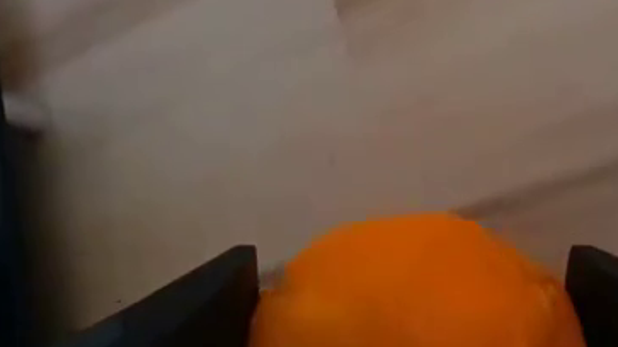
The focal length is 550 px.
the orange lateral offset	Left: 0.4 cm.
